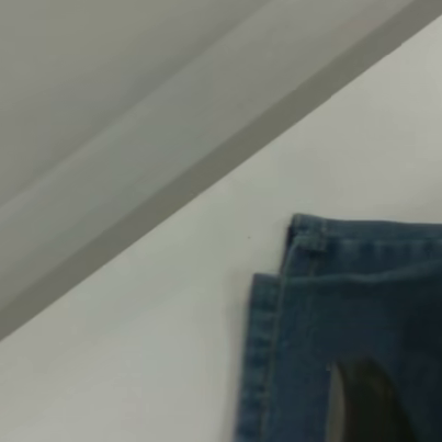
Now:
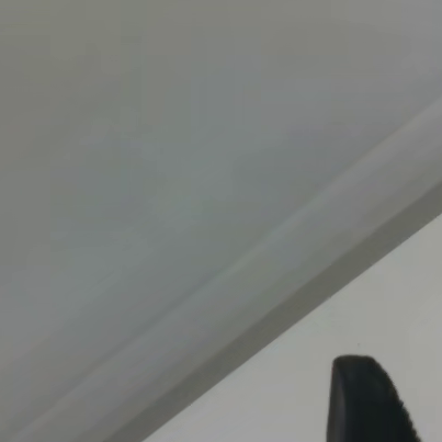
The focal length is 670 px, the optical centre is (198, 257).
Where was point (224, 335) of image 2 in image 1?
[81, 216]
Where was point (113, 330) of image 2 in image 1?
out of view
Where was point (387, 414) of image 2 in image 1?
on the gripper
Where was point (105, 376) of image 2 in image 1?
out of view
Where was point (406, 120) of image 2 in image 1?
out of view
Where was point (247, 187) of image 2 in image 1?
[109, 18]
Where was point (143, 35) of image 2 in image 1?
out of view
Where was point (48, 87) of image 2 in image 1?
out of view
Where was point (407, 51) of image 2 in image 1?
out of view
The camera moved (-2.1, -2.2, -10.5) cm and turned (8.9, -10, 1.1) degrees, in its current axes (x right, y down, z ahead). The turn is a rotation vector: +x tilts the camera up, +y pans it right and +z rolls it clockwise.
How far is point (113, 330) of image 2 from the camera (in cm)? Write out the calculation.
In image 1: out of view, so can't triangulate
Depth by eye ≈ 54.9 cm
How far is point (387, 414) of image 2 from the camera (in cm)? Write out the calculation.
In image 1: it moves with the camera, so can't triangulate
Depth by eye ≈ 10.1 cm
